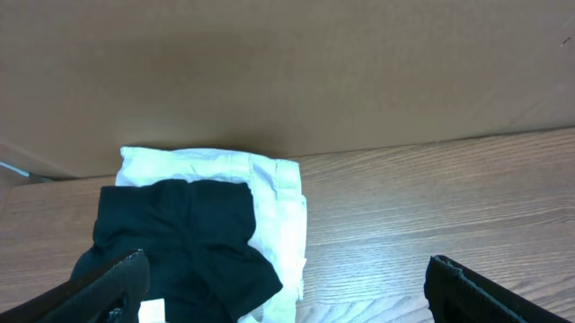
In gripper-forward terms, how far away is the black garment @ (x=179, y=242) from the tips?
21.2 centimeters in the pointing direction.
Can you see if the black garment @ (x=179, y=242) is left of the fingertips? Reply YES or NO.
YES.
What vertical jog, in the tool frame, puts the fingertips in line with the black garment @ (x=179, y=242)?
Move 17.9 centimeters down.
